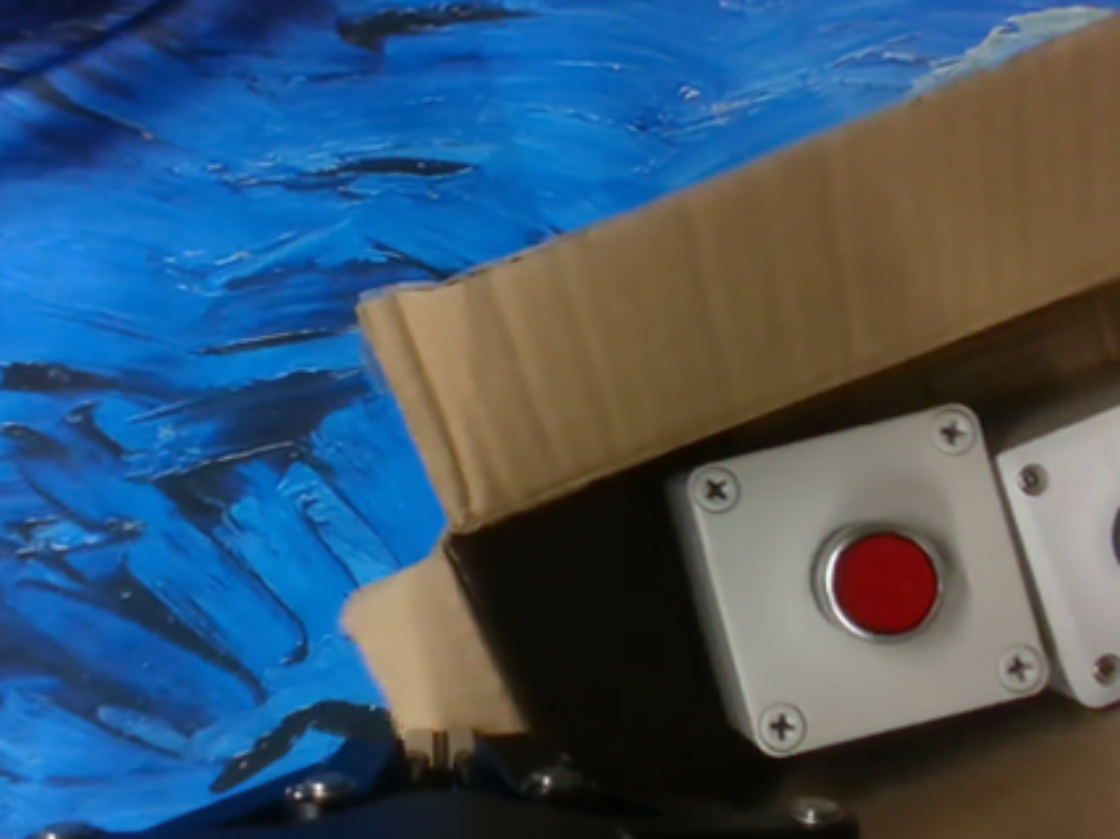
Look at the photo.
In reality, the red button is 2.4 centimeters wide.
